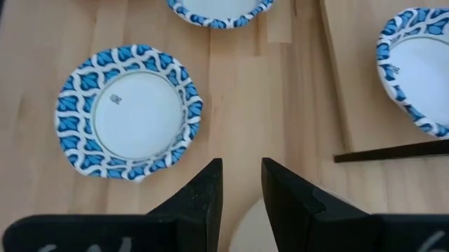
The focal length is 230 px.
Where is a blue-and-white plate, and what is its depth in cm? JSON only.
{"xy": [130, 102], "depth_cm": 33.3}
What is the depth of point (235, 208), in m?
0.310
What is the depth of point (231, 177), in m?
0.319
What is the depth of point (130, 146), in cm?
31.7
